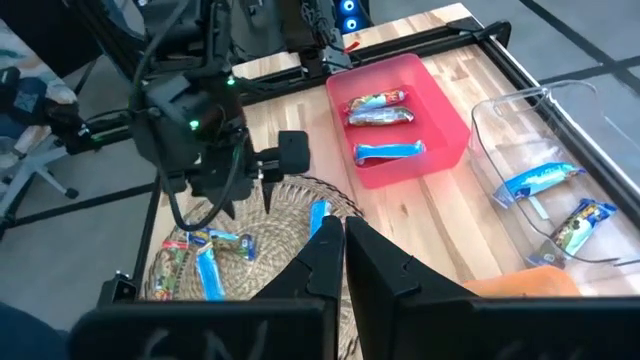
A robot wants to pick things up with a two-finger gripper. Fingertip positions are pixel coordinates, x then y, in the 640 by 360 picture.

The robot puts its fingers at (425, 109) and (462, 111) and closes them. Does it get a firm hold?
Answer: Yes

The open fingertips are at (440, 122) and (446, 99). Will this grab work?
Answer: No

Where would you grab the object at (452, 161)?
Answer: [[423, 105], [454, 102]]

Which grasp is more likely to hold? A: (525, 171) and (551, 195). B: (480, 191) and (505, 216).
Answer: A

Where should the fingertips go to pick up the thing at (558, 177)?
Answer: [[516, 169], [554, 202]]

